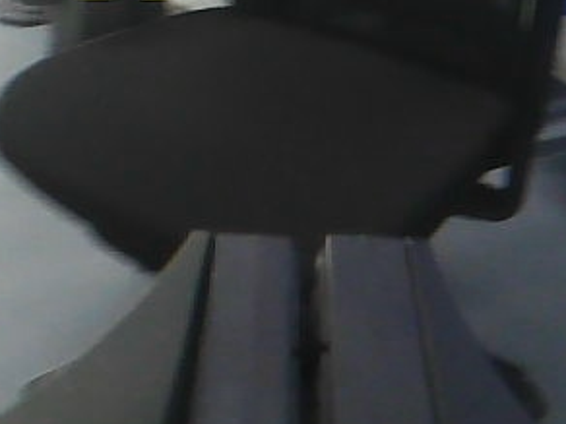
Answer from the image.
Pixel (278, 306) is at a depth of 107mm.
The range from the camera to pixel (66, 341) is 1331mm.
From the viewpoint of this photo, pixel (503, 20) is 1182mm away.
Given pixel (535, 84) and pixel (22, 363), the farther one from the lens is pixel (22, 363).
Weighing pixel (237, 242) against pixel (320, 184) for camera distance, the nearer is pixel (237, 242).
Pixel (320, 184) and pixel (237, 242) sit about 766mm from each other.
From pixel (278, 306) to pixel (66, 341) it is 1269mm.
